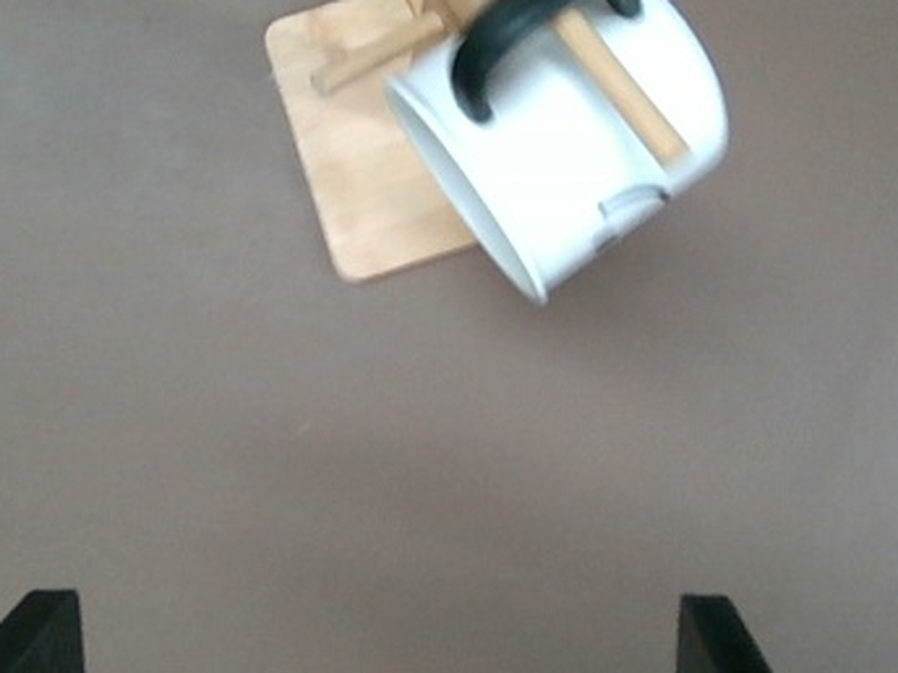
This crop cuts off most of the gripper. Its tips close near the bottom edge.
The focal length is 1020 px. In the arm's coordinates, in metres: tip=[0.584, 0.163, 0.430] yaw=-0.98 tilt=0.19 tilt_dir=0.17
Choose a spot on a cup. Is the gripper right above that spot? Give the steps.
Cup: pixel (583, 155)
Where the gripper would land: (375, 434)
Offset right in the picture: about 0.069 m
Offset up in the picture: about 0.110 m
Picture right, in the arm's axes = (cos(yaw), sin(yaw)) = (cos(-0.98), sin(-0.98)) = (0.557, -0.830)
Picture up, in the arm's axes = (-sin(yaw), cos(yaw)) = (0.830, 0.557)
Move = offset right * picture right + offset up * picture up = 0.069 * (0.557, -0.830) + 0.110 * (0.830, 0.557) = (0.130, 0.004) m
New position = tip + move = (0.584, 0.163) + (0.130, 0.004) = (0.714, 0.167) m
Distance to move = sqrt(0.130^2 + 0.004^2) = 0.130 m
Lined up (within 0.02 m)? 0.130 >= 0.02, so no
